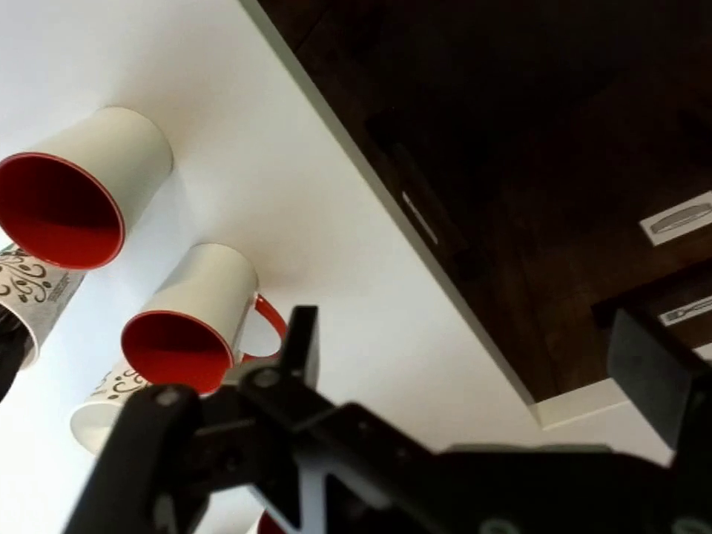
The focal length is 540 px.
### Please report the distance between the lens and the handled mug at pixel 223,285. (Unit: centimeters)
46 centimeters

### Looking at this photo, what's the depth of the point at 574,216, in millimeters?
875 millimeters

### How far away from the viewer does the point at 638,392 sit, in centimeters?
14 centimeters

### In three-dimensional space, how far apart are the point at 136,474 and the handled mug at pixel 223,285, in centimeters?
38 centimeters

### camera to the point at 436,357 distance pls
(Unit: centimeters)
56 centimeters

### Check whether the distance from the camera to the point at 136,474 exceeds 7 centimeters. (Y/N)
Y

